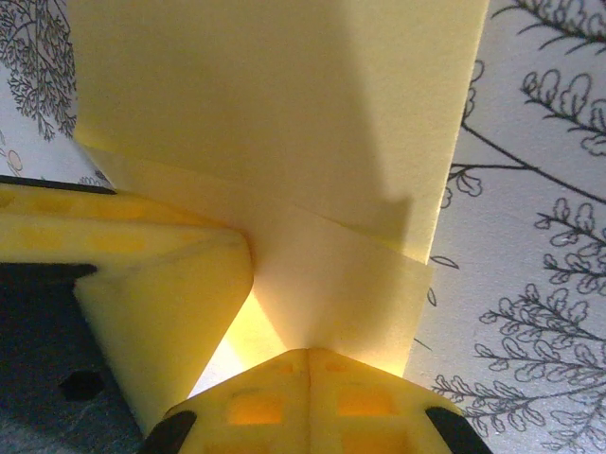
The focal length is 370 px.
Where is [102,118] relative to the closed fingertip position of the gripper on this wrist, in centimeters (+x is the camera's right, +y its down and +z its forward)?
(-5.6, -6.5, 0.6)

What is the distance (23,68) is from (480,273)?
135mm

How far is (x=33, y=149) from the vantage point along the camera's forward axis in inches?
4.80

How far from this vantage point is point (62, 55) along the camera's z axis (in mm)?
99

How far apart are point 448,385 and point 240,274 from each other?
0.050 meters

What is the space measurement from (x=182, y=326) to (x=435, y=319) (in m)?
0.048

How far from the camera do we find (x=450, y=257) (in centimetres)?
6.7

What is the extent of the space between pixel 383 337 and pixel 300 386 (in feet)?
0.069

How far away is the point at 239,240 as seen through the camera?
0.083 meters

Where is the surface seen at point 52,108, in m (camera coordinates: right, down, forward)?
(-0.076, -0.035, 0.109)

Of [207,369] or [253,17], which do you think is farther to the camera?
[207,369]

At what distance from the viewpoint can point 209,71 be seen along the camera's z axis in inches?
3.07

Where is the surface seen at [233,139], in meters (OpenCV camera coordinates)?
(-0.016, -0.019, 0.081)

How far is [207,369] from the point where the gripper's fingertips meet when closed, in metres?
0.041

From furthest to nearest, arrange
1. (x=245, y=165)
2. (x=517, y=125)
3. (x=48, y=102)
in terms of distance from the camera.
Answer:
1. (x=48, y=102)
2. (x=245, y=165)
3. (x=517, y=125)

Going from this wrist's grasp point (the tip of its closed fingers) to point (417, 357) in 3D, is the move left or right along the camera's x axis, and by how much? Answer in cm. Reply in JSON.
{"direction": "right", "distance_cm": 2.2}

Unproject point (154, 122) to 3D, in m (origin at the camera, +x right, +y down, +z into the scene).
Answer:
(-0.037, -0.026, 0.091)

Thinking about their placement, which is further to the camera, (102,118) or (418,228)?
(102,118)

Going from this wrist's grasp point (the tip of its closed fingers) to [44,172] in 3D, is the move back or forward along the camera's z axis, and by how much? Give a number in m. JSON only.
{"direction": "forward", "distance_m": 0.030}

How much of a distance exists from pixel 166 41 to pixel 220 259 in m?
0.050

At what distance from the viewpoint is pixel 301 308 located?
8.8cm

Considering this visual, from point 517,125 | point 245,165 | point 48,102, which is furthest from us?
point 48,102

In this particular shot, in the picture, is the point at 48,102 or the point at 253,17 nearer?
the point at 253,17

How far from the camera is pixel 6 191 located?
3.07 inches

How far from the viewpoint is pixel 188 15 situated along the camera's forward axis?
76 mm

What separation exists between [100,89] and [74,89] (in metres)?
0.012

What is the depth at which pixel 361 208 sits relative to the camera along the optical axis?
7.2cm
